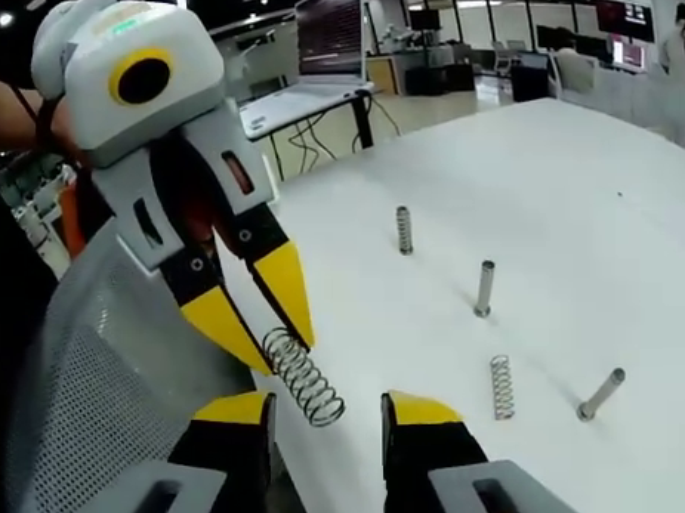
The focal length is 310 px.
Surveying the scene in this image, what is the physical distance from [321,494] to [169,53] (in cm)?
26.6

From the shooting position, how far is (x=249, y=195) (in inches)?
5.48

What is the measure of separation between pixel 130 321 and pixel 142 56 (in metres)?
0.246

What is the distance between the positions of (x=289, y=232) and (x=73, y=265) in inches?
12.19

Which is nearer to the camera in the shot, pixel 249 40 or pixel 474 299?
pixel 474 299

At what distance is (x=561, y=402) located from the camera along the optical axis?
0.596 feet

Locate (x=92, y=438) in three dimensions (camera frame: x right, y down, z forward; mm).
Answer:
(-168, 125, 135)

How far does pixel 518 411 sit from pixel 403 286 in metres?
0.176

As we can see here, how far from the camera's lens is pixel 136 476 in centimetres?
4.7

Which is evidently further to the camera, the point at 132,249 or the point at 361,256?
the point at 361,256

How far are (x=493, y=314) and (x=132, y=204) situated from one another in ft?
0.961

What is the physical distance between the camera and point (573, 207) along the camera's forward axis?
1.191ft

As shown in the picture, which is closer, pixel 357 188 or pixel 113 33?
pixel 113 33

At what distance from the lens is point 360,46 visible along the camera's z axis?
0.493 m

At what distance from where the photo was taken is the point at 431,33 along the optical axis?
4228 millimetres

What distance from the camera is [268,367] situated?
0.130m

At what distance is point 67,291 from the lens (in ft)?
0.589

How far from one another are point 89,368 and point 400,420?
229 millimetres

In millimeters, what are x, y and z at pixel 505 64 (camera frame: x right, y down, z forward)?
(2774, -3190, 4003)

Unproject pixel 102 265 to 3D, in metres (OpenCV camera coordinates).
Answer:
(-0.225, 0.008, 0.233)

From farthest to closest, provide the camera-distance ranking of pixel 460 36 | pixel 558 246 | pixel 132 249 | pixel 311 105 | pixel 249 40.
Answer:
pixel 249 40 > pixel 460 36 > pixel 311 105 > pixel 558 246 > pixel 132 249

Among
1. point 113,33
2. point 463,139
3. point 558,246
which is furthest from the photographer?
point 463,139

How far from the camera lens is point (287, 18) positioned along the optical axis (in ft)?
15.575
